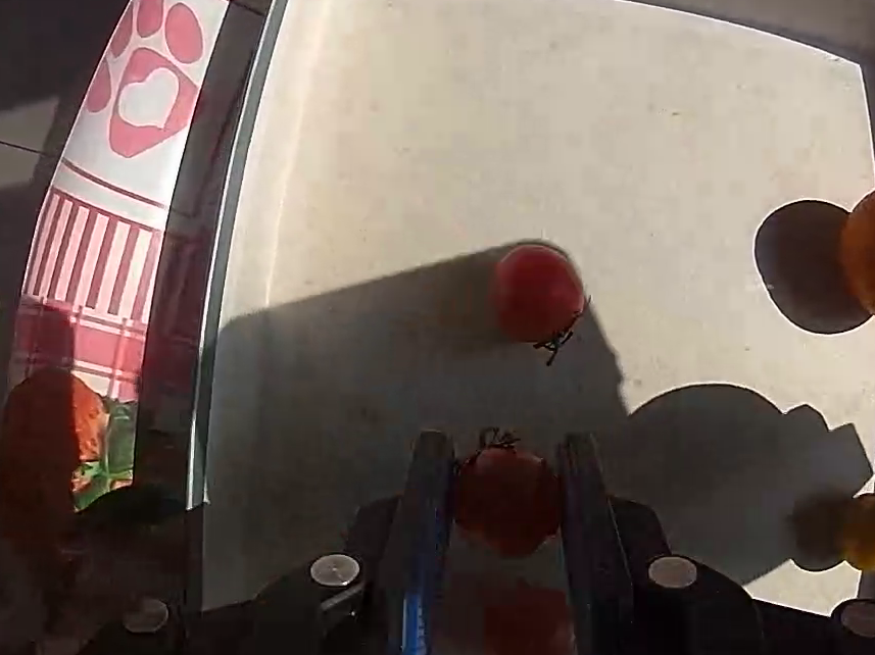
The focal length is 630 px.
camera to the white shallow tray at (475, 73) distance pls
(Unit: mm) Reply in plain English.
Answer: The depth of the white shallow tray at (475, 73) is 167 mm.
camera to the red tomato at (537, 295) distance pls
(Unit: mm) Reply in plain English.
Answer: The depth of the red tomato at (537, 295) is 139 mm.
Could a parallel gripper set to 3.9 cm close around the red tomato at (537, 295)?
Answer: yes
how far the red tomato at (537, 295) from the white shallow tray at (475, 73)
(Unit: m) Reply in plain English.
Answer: From the red tomato at (537, 295) to the white shallow tray at (475, 73) it is 0.069 m.
